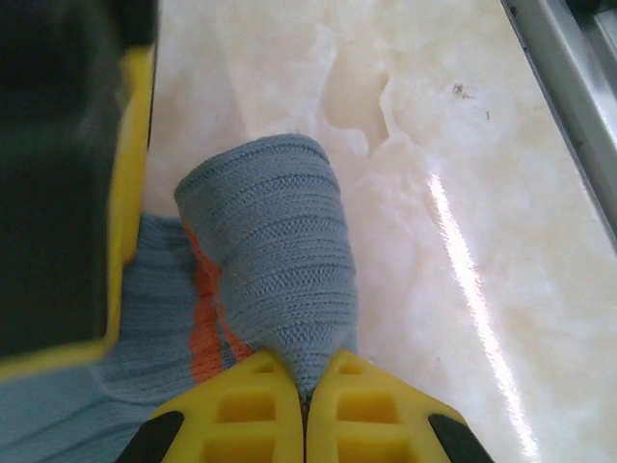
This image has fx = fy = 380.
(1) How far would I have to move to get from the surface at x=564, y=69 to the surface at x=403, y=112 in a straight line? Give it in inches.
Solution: Approximately 2.8 in.
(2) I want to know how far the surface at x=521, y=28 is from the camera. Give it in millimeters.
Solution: Approximately 160 mm.
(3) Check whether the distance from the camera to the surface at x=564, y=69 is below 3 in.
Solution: No.
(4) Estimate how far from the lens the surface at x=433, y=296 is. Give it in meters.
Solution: Approximately 0.137 m.
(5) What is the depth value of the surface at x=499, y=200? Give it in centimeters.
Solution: Approximately 14.4 cm.
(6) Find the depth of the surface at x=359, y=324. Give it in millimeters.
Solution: Approximately 136 mm.
